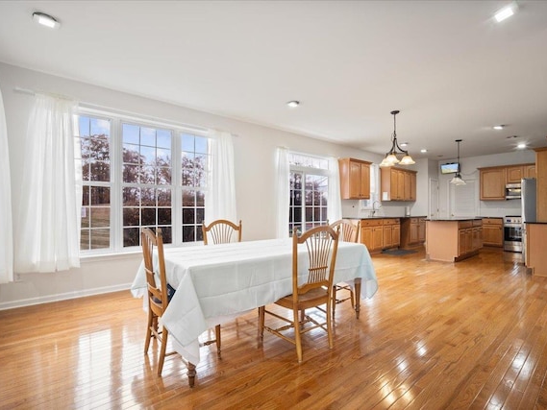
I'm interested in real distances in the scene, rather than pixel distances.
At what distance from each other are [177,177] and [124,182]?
0.78 metres

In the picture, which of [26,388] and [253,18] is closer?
[26,388]

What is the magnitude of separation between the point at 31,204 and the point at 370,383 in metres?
3.80

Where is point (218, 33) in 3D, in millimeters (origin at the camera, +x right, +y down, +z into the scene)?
(-504, -1570, 2591)

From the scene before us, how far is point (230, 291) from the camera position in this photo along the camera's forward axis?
6.59 feet

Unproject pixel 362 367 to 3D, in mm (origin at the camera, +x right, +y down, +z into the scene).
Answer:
(655, 1197, 2120)

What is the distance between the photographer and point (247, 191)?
5.23m

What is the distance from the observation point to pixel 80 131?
12.0ft

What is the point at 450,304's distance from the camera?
11.4 ft

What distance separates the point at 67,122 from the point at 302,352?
3.66m

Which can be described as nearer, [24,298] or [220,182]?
[24,298]

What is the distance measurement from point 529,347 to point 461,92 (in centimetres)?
319

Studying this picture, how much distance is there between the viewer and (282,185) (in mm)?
5725

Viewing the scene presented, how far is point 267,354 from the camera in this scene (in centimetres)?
229

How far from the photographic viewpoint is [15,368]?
6.65ft

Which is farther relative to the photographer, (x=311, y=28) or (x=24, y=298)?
(x=24, y=298)

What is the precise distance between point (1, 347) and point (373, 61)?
441 centimetres

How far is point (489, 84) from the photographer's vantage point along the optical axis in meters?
3.76

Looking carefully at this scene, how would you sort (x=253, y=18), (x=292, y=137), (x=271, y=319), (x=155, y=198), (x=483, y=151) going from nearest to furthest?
(x=253, y=18)
(x=271, y=319)
(x=155, y=198)
(x=292, y=137)
(x=483, y=151)

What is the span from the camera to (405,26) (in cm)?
250

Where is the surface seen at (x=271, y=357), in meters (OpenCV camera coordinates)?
(-0.02, 1.20, 2.24)

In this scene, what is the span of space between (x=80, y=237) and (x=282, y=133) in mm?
3964

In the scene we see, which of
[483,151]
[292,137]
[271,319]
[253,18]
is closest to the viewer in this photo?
[253,18]
